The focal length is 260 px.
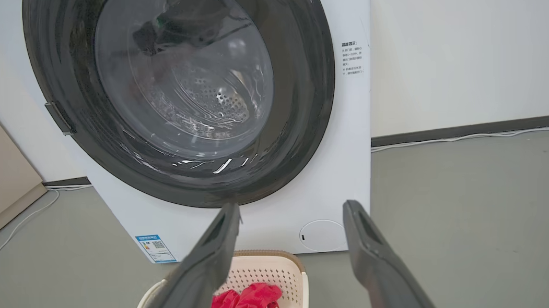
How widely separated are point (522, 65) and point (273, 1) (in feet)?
2.85

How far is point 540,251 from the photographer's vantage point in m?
0.50

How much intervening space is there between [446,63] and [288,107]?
0.66 meters

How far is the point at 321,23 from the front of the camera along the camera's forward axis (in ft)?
1.14

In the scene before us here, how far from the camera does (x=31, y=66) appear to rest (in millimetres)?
415

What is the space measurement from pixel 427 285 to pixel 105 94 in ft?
2.39

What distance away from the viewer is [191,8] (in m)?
0.39

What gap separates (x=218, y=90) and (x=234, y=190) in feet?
0.62

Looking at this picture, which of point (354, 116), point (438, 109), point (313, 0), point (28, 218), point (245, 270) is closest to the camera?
point (313, 0)

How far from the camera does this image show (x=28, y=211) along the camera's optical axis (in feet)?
4.00

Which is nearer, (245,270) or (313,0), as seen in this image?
(313,0)

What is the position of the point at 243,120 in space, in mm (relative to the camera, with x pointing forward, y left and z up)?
(481, 56, 61)

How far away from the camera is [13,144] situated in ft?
3.83

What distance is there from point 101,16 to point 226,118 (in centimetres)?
24.1

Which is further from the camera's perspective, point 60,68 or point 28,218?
point 28,218

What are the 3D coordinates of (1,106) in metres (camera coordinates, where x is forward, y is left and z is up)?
(1.071, 1.133, 0.199)

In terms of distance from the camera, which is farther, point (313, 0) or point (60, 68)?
point (60, 68)

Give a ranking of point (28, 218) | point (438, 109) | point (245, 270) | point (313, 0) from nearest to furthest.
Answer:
point (313, 0)
point (245, 270)
point (438, 109)
point (28, 218)

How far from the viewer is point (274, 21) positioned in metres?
0.36

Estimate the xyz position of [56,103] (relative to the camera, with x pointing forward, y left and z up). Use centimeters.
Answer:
(44.6, 37.1, 8.5)

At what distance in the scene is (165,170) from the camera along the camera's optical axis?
51.7 cm

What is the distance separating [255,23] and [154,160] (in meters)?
0.32

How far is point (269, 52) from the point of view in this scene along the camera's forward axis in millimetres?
382
